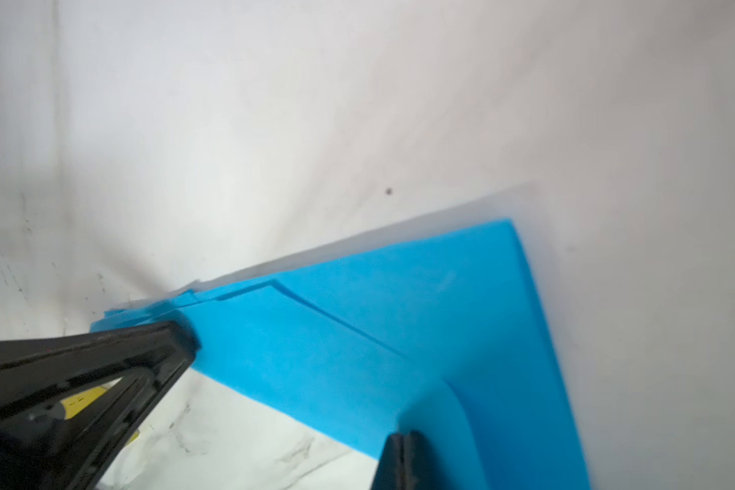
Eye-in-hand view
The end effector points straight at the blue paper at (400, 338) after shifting 0mm right and 34mm up.
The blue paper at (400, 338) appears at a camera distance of 82mm.
